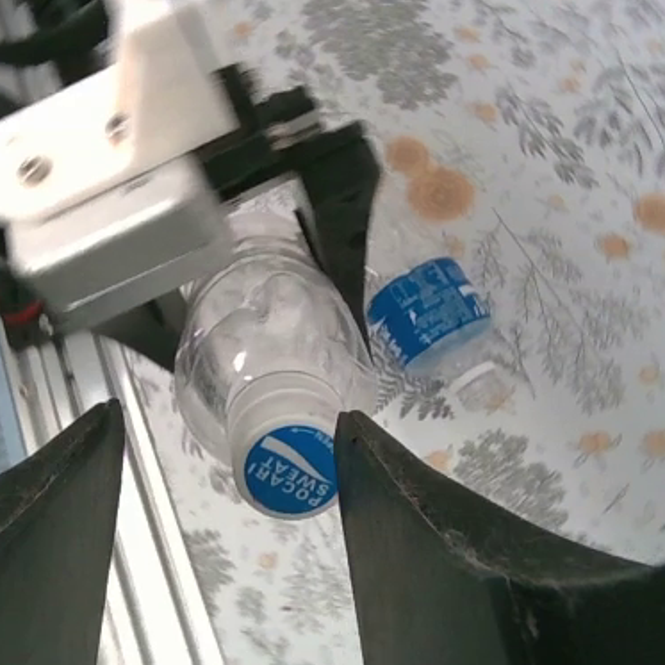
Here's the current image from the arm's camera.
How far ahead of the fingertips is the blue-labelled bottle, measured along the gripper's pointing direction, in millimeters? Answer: approximately 195 mm
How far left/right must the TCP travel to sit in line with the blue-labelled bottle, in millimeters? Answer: 112 mm right
